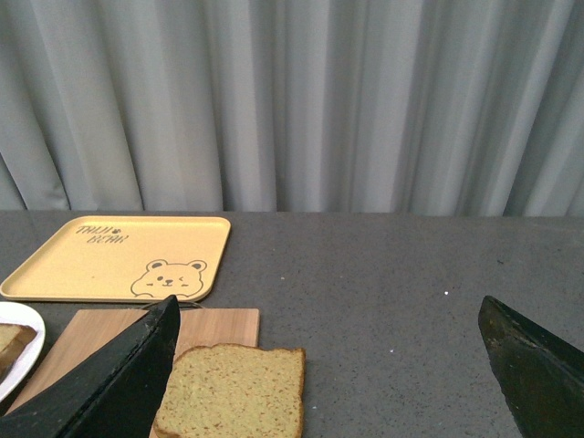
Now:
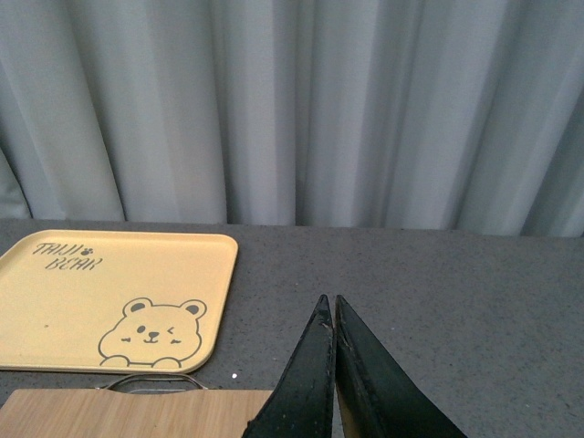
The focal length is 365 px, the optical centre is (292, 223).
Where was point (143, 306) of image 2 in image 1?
[161, 264]
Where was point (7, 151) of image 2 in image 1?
[55, 157]
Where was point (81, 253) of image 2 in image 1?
[112, 232]
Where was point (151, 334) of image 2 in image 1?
[167, 281]
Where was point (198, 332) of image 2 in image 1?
[200, 279]
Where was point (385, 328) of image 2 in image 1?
[335, 275]
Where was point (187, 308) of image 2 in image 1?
[192, 265]
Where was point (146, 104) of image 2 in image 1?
[161, 119]
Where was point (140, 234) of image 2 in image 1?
[155, 219]
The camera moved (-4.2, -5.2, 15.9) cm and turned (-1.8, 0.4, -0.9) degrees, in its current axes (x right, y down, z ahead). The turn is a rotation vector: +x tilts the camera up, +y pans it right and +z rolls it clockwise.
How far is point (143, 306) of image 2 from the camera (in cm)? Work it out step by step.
In image 1: (161, 264)
Lens distortion: small
Corrected for the turn = (161, 264) rotated by (1.8, -0.4, 0.9) degrees = (158, 250)
Parallax in y = 250 - 306 = -56 px
Pixels from centre = 250 - 223 = 27 px
Depth = (focal length × move down - pixels from centre × move ahead) / parallax = (365 × (-5.2) - 27 × 15.9) / (-56) = (-1898 - 429.3) / (-56) = -2327.3 / (-56) = 41.6 cm
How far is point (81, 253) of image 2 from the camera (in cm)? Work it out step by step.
In image 1: (112, 232)
Lens distortion: small
Corrected for the turn = (112, 232) rotated by (1.8, -0.4, 0.9) degrees = (109, 218)
Parallax in y = 218 - 253 = -35 px
Pixels from centre = 218 - 223 = -5 px
Depth = (focal length × move down - pixels from centre × move ahead) / parallax = (365 × (-5.2) - (-5) × 15.9) / (-35) = (-1898 - (-79.5)) / (-35) = -1818.5 / (-35) = 52.0 cm
